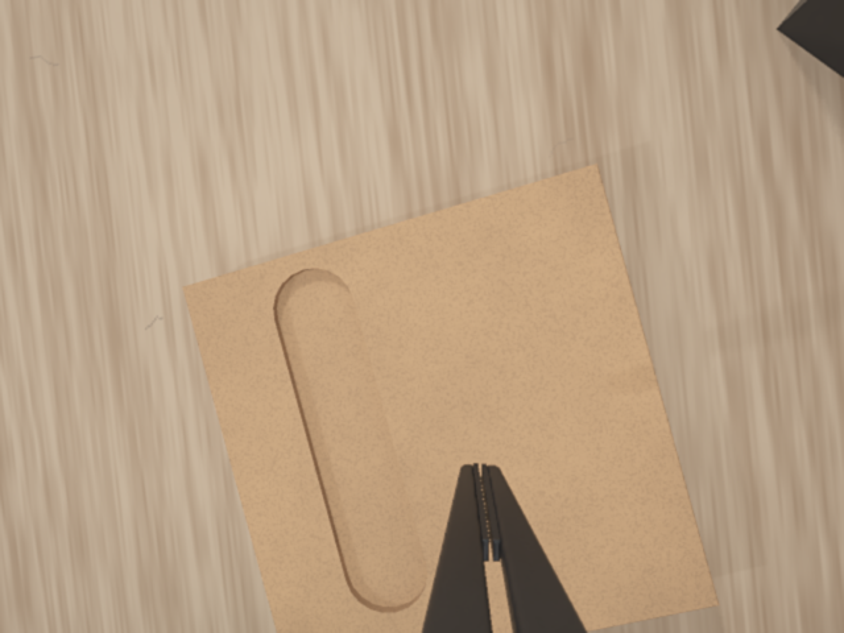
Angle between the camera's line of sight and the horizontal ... 84 deg
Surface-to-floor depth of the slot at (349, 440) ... 0.3 cm
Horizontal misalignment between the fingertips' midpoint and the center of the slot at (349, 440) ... 4.1 cm
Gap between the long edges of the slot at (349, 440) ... 2.6 cm
